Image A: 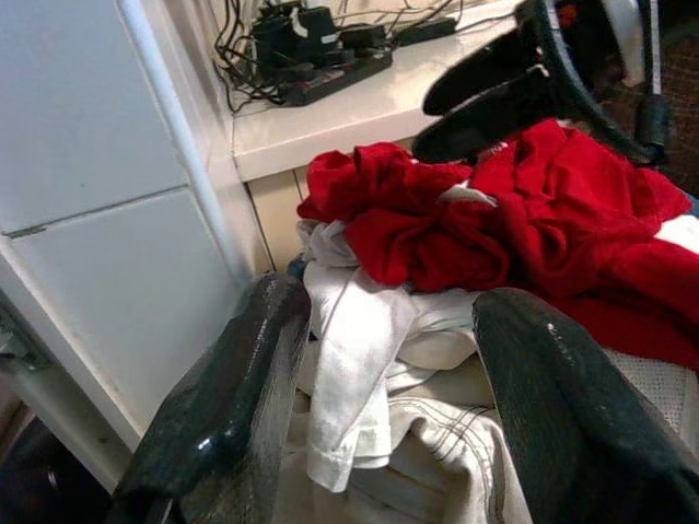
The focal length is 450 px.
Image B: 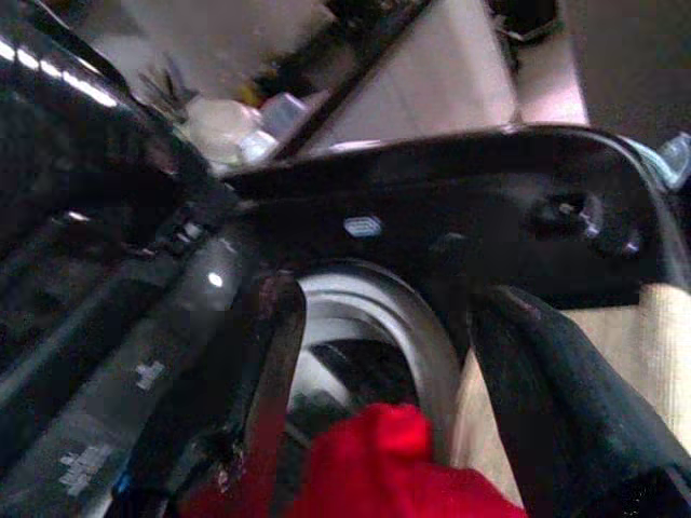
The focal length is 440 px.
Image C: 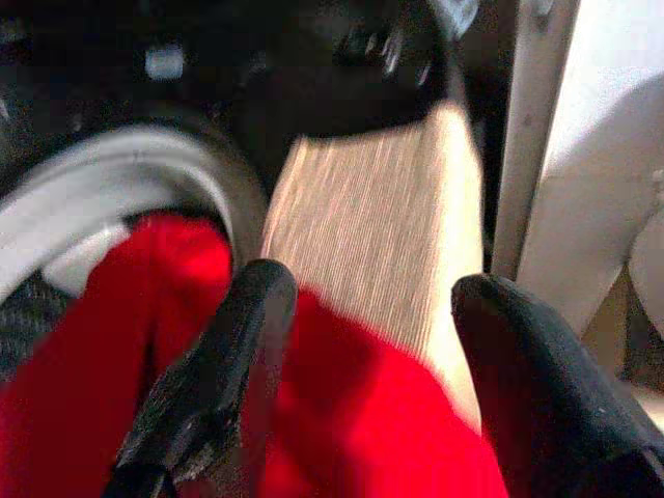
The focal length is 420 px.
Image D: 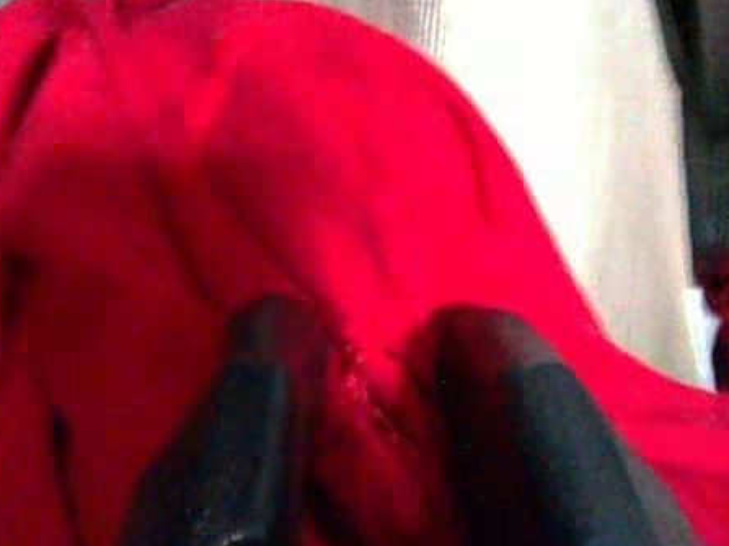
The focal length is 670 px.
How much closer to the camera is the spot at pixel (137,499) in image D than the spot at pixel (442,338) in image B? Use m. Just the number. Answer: 0.334
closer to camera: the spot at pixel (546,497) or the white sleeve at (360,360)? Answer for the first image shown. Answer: spot at pixel (546,497)
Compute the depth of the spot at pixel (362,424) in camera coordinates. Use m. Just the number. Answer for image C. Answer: 0.131
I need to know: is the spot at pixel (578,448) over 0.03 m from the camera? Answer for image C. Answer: Yes
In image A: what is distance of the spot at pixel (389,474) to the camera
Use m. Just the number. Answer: 0.296
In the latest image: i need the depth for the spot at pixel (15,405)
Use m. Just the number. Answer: 0.100
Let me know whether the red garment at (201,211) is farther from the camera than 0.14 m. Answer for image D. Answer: No
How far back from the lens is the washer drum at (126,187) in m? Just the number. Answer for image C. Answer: 0.470
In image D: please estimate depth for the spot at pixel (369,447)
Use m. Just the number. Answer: 0.089
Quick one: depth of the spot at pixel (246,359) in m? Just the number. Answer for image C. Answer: 0.067
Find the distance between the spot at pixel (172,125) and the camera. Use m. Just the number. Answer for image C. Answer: 0.394
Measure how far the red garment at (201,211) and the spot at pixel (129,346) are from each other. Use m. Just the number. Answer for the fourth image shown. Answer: 0.025
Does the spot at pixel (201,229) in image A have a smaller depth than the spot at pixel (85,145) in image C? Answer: Yes
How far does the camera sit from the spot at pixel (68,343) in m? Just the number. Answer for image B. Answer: 0.384
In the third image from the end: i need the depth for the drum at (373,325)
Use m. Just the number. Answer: 0.486
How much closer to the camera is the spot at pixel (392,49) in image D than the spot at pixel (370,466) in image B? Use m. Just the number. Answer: 0.083
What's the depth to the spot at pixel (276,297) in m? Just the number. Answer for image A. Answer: 0.085
